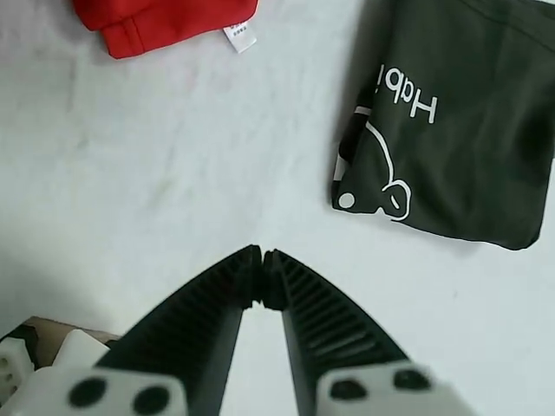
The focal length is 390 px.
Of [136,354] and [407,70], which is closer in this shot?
[136,354]

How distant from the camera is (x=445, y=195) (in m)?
0.263

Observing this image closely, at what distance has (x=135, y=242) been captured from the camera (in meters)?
0.229

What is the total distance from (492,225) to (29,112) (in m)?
0.292

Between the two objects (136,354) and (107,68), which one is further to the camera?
(107,68)

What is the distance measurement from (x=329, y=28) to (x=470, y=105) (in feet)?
0.352

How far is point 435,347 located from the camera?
1.012 feet

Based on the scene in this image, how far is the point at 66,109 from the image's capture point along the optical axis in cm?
21.0

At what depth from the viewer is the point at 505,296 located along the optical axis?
12.81 inches

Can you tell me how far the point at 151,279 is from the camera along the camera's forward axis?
0.234m

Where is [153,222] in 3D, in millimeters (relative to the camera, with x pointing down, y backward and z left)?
(8, -231, 78)

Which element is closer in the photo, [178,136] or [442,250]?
[178,136]

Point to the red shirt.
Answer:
(164,22)

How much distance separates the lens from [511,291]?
32.7 cm

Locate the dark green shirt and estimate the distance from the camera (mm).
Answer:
(451,130), 261 mm

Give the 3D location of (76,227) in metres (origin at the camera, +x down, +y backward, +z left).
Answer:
(0.011, -0.219, 0.116)

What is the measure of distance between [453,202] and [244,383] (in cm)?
18.5

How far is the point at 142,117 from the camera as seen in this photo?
22.2 centimetres

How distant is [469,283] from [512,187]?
0.085m
